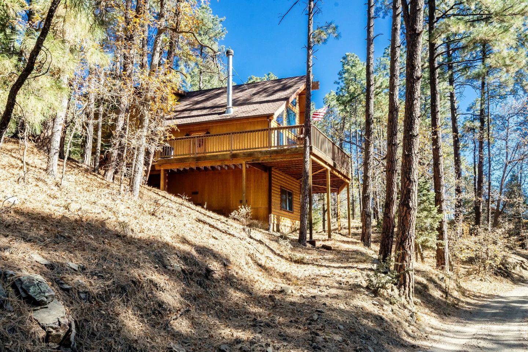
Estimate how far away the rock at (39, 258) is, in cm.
419.9
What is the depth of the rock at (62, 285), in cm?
397.9
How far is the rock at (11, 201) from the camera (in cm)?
576.6
